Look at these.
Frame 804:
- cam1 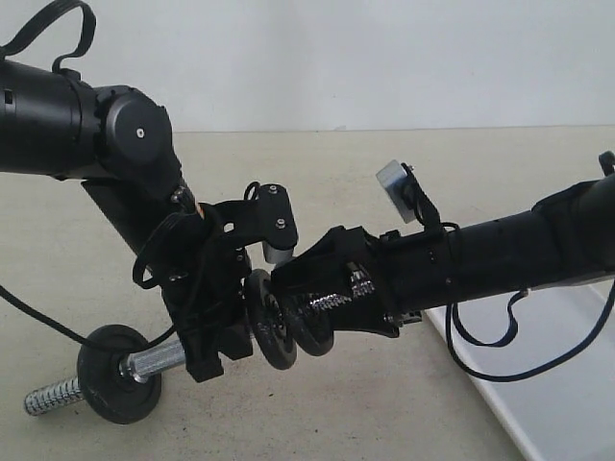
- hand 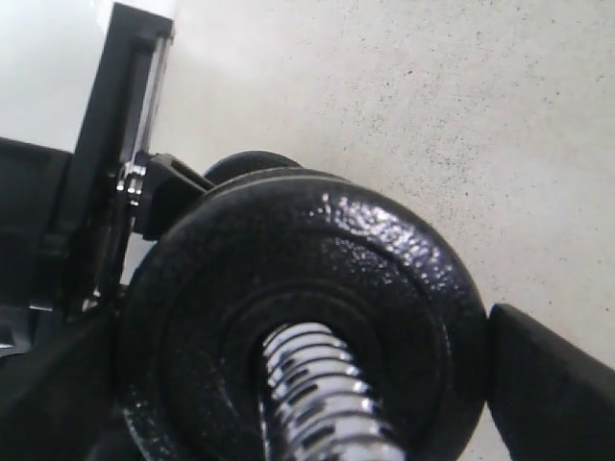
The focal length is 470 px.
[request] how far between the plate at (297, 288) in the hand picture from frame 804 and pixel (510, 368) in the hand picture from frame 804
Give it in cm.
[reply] Approx. 5.3 cm.
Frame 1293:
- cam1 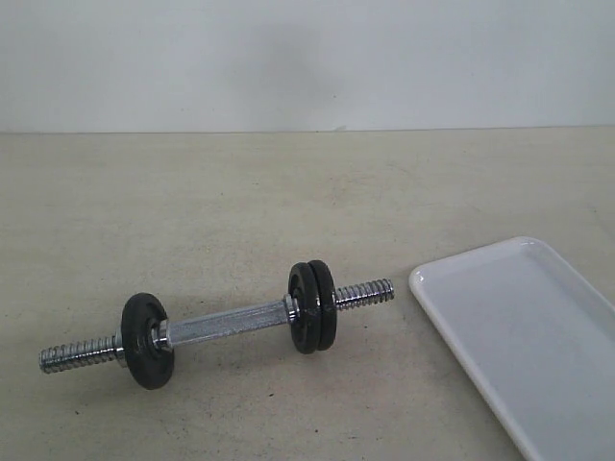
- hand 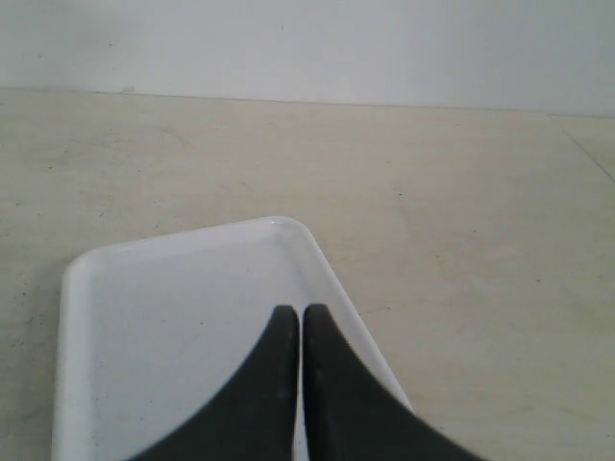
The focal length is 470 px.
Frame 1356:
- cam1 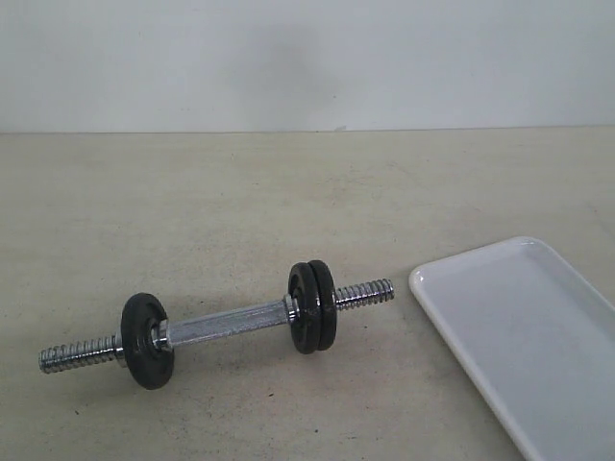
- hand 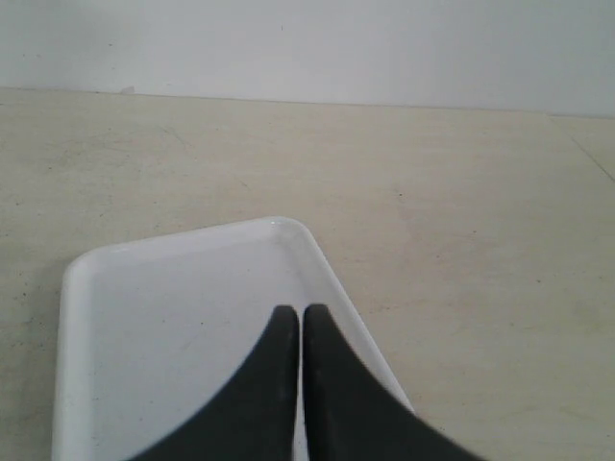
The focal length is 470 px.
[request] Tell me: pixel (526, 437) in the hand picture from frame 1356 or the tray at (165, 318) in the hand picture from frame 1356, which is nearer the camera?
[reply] Pixel (526, 437) in the hand picture from frame 1356.
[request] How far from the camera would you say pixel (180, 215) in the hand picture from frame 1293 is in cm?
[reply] Approx. 44.8 cm.
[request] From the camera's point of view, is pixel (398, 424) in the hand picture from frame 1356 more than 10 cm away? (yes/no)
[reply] No.
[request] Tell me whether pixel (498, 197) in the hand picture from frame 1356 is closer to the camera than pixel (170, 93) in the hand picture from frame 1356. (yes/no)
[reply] Yes.
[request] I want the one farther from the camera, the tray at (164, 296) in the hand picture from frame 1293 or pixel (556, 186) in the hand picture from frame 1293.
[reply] Pixel (556, 186) in the hand picture from frame 1293.
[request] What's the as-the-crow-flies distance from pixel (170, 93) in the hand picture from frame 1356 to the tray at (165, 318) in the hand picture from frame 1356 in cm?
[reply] Approx. 42.7 cm.
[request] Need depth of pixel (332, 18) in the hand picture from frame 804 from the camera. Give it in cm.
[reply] Approx. 33.4 cm.
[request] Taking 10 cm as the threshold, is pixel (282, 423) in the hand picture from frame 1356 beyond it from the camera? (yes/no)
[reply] No.
